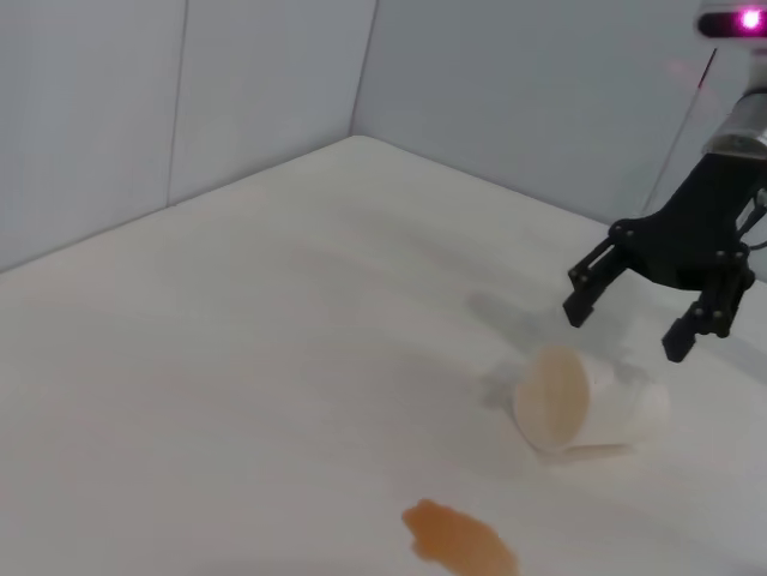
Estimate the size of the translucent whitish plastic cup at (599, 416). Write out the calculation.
Real size ≈ 10.1 cm
Edges: (519, 384), (651, 437)
Size in the image = √((651 - 519)² + (437 - 384)²) = 142 px
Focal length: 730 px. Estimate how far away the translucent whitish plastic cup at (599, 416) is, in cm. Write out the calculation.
Depth = focal length × real size / size in the image = 730 × 10.1 / 142 = 51.9 cm
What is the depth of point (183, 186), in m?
0.665
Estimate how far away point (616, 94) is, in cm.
82.9
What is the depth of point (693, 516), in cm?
47.1
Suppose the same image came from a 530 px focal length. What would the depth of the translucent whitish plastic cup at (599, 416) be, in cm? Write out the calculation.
Depth = focal length × real size / size in the image = 530 × 10.1 / 142 = 37.7 cm
